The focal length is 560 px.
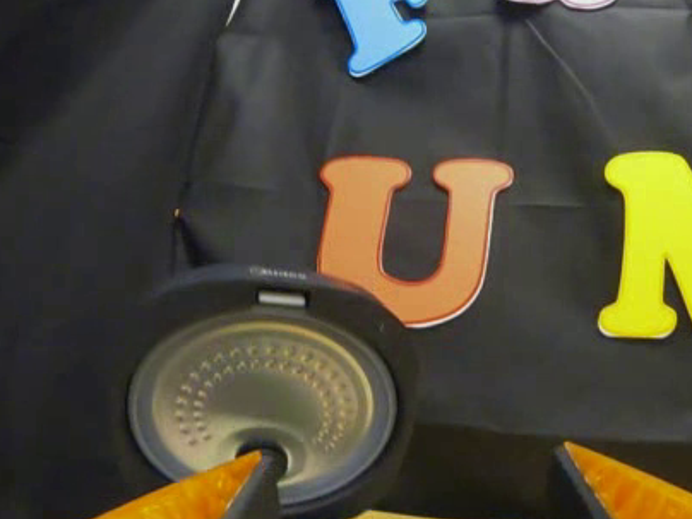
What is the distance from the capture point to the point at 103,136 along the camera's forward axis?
0.877 m

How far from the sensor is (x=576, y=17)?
74.4 cm

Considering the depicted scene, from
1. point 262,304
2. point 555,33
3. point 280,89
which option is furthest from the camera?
point 280,89

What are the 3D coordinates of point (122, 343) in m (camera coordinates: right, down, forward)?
(-0.145, 0.062, 0.326)

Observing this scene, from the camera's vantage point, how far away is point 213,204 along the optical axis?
3.153ft

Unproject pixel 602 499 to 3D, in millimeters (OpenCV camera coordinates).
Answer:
(58, 66, 106)

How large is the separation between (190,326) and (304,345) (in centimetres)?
7.8

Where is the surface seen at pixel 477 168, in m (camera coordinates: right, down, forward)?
(0.201, -0.159, 0.808)

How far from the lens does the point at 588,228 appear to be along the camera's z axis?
70.9 centimetres

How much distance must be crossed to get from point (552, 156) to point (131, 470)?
2.316 ft

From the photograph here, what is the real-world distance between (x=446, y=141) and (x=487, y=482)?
608 millimetres

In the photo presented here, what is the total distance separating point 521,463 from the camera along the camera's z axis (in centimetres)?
70.5

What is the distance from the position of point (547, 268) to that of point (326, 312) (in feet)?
1.592

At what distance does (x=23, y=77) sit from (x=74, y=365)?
0.553 m

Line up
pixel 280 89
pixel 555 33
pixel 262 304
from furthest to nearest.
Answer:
1. pixel 280 89
2. pixel 555 33
3. pixel 262 304

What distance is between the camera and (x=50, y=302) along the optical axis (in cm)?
82.0

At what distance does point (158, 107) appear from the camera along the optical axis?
947mm

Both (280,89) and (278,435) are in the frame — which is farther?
(280,89)

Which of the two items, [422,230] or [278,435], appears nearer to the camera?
[278,435]

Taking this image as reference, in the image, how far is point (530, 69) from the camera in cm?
78.4

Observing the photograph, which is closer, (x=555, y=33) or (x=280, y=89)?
(x=555, y=33)

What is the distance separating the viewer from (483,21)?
32.71 inches

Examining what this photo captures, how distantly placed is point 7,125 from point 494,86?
812 millimetres
